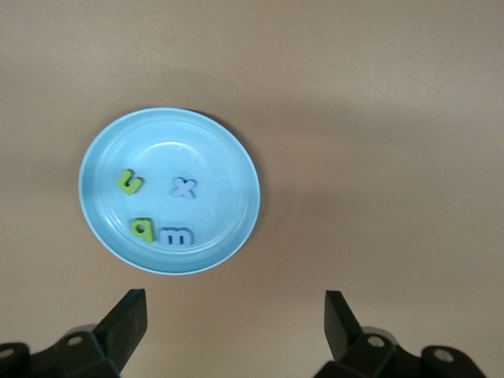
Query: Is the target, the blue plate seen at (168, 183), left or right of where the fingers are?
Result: Left.
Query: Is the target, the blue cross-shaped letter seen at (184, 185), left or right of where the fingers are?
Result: Left.
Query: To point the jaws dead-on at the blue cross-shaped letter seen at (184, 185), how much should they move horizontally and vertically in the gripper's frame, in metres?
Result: Left by 0.071 m, up by 0.053 m.
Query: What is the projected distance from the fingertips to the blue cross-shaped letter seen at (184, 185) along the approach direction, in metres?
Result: 0.197 m.
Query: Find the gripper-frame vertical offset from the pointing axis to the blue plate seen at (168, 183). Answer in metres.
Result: Up by 0.056 m.
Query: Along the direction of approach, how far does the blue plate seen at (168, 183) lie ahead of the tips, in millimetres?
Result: 201 mm.
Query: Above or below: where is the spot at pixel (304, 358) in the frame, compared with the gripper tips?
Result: Below.
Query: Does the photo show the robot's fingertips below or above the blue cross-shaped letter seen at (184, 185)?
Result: Below.
